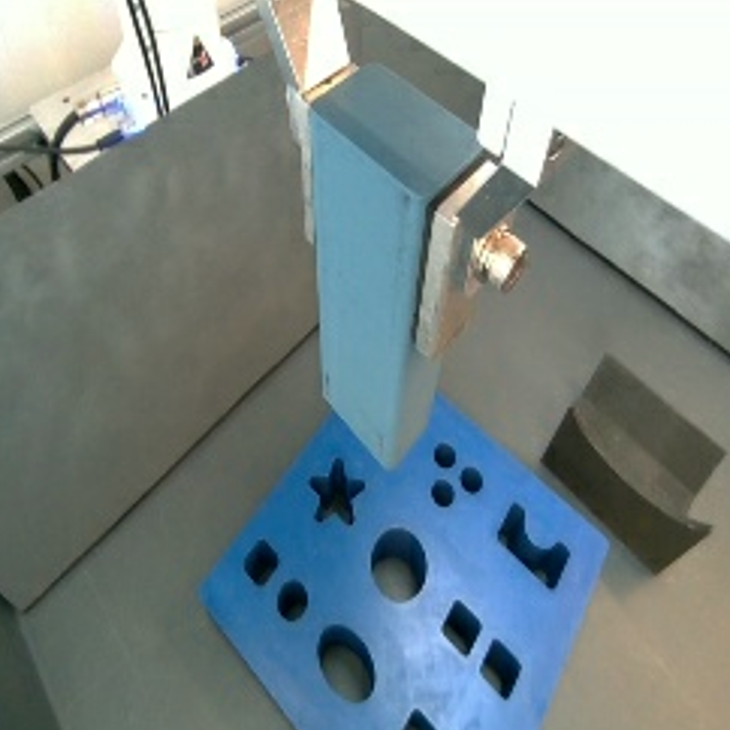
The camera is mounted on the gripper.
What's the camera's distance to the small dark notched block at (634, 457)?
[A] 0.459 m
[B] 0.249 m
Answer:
A
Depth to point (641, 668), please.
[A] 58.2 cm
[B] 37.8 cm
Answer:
B
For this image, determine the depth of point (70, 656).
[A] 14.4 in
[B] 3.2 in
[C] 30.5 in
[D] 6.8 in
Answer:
A
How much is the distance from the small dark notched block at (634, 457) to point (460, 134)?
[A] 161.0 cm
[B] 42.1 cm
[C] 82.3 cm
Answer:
B
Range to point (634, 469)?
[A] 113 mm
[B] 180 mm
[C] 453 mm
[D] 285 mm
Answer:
C
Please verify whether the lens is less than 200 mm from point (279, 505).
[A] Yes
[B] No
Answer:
B
